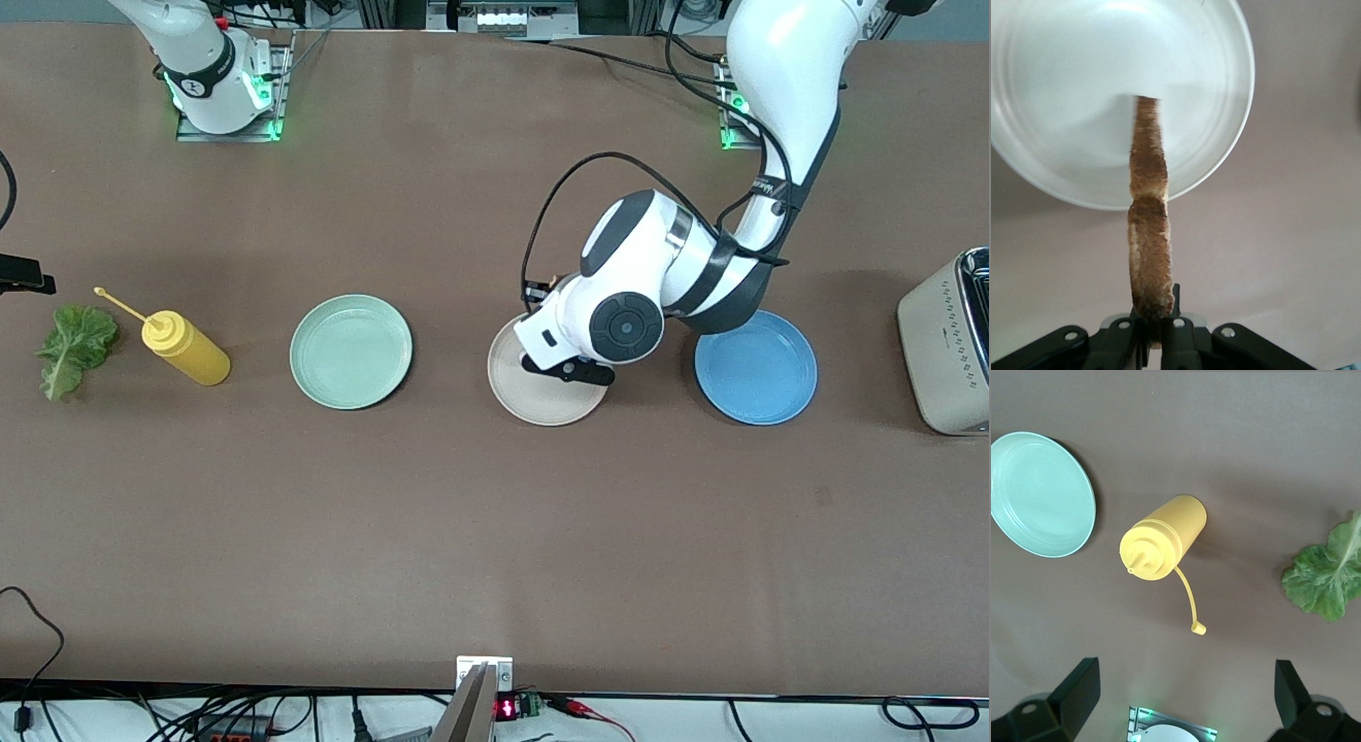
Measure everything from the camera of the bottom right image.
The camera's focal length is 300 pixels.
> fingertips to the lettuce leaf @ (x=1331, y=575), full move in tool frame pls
Looks like 189 mm to the right, 4 mm up and 270 mm forward.
